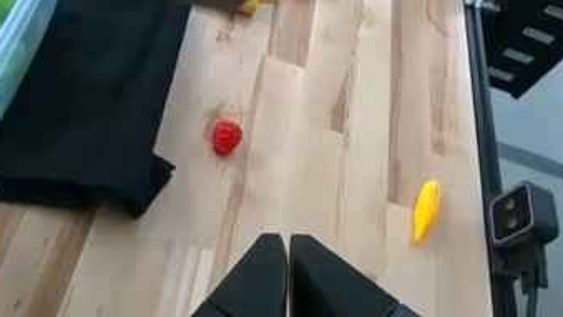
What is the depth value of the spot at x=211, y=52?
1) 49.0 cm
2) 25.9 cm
1)
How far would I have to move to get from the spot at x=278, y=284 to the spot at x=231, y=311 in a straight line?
1.2 cm
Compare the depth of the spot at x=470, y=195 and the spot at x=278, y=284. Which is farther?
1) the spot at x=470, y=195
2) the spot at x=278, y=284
1)
